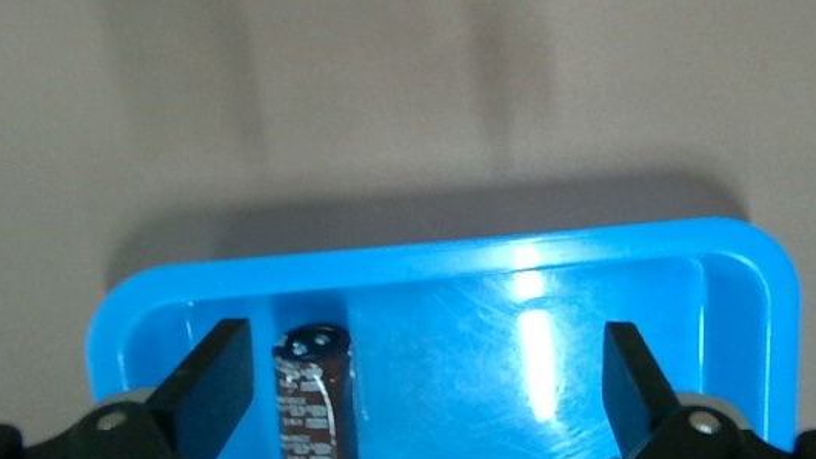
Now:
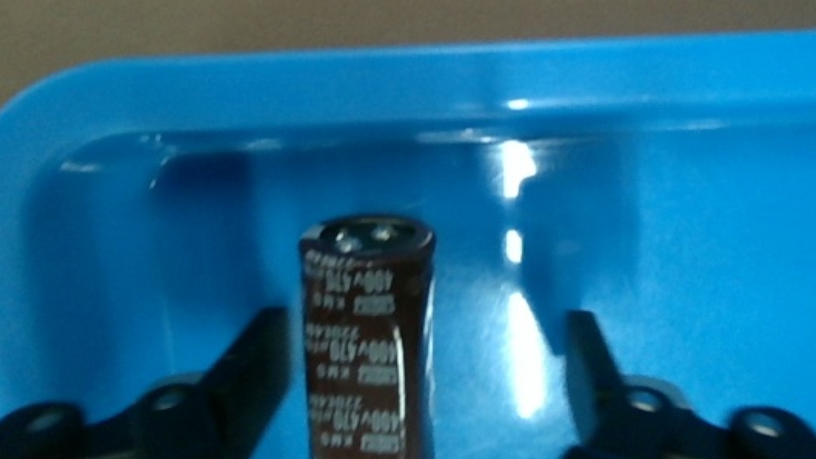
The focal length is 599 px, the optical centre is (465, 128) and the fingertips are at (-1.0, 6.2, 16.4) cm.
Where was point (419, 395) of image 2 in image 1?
[344, 432]
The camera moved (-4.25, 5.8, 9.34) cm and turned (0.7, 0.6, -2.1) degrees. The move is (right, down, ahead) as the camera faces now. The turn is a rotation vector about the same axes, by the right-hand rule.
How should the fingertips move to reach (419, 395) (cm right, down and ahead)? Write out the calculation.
Match in image 1: (344, 432)
Lens distortion: small
With the camera's turn undone = (344, 432) rotated by (-0.7, -0.6, 2.1) degrees = (325, 437)
Parallax in x = 325 - 419 = -94 px
Pixels from centre = 325 - 465 = -140 px
Depth = (focal length * move right - pixels from centre * move ahead) / parallax = (599 * (-4.25) - (-140) * 9.34) / (-94) = (-2545.75 - (-1307.6)) / (-94) = -1238.15 / (-94) = 13.2 cm
Right of the camera = (x - centre x) * depth / focal length = (419 - 465) * 13.2 / 599 = -1.0 cm
Down from the camera = (y - centre y) * depth / focal length = (395 - 128) * 13.2 / 599 = 5.9 cm
From the fingertips = (right, down, depth) - fingertips = (-1.0, 5.9, 13.2) - (-1.0, 6.2, 16.4) = (0.0, -0.3, -3.2) cm
If I closed now, would that point be between the fingertips? maybe
